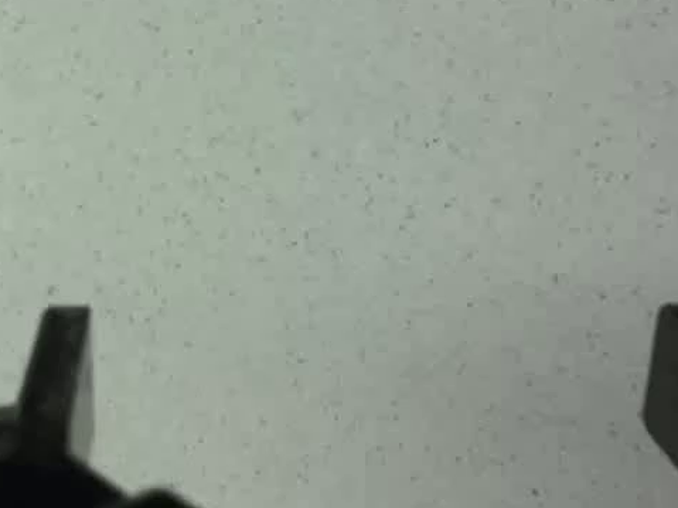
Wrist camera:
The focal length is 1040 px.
Point column 26, row 135 appears at a camera distance of 397 millimeters.
The distance between the lens and point column 13, row 94 is 394 millimeters.
From the viewpoint of this photo, point column 466, row 371 is 398 millimeters away.
Measured in 3D, the distance from point column 668, row 224 to point column 296, row 36 is 143 millimeters.
Point column 92, row 234 is at a depth of 404 millimeters.
The real-world distance between point column 13, row 94 and point column 466, row 371 is approximately 203 millimeters.
Point column 296, row 36 has a depth from the camera of 375 millimeters.
Measured from the camera, point column 242, row 487 is 422 millimeters away.
